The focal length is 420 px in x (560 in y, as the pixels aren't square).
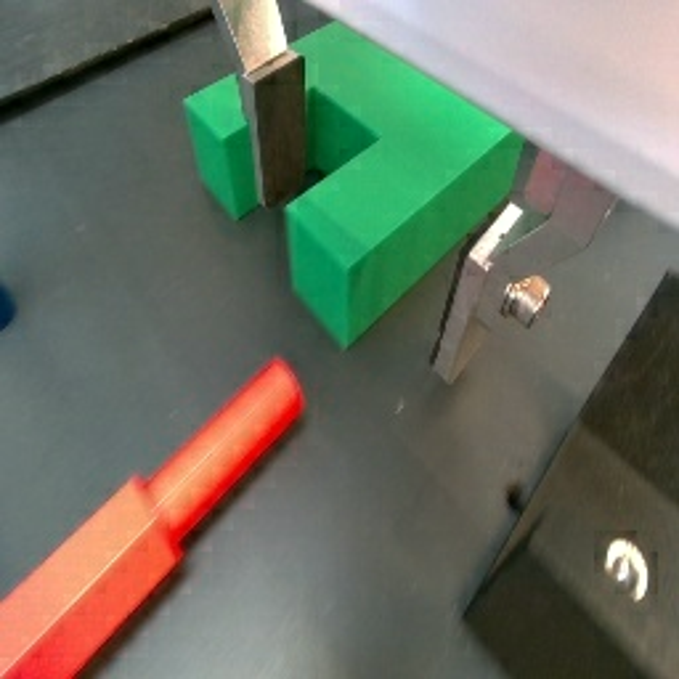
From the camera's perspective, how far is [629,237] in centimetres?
17.1

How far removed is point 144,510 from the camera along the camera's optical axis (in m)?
0.100

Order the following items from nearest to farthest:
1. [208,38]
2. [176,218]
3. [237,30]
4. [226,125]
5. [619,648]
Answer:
[619,648], [237,30], [226,125], [176,218], [208,38]

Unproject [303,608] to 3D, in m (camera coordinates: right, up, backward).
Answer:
(-0.007, -0.052, -0.108)

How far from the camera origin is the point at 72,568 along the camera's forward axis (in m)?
0.093

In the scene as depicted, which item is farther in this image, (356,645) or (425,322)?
(425,322)

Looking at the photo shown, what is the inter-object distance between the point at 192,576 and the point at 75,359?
0.076m

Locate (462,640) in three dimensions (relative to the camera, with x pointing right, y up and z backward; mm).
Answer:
(33, -57, -104)

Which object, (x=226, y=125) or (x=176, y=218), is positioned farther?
(x=176, y=218)

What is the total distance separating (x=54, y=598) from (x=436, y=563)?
3.64 inches

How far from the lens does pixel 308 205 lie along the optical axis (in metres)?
0.136

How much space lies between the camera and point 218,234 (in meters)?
0.174

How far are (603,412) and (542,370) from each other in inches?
0.93

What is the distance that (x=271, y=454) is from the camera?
12.8 cm

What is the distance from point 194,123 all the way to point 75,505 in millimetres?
116

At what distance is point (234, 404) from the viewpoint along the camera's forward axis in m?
0.117

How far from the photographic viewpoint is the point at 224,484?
0.367ft

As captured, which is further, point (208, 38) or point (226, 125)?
point (208, 38)

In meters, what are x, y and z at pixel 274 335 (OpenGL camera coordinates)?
(-0.020, 0.002, -0.150)

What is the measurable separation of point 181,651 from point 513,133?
17.1cm

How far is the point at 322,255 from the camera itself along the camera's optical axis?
0.131 meters

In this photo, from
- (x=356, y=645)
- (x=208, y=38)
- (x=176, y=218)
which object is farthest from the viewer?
(x=208, y=38)
